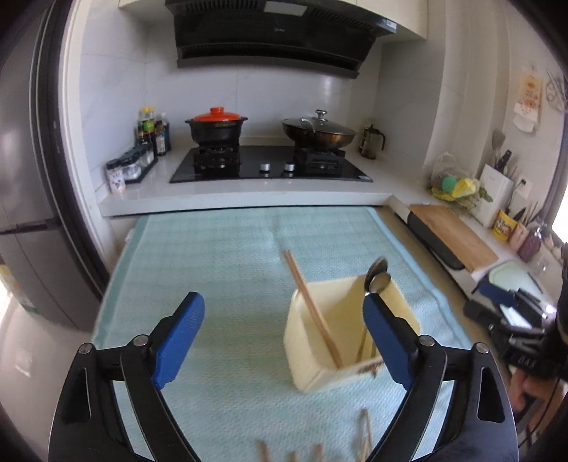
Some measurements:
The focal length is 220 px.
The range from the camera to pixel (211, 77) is 826 millimeters.
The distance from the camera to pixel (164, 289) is 395 millimeters.
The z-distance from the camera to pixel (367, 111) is 1065 millimeters.
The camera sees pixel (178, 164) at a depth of 793 millimeters.
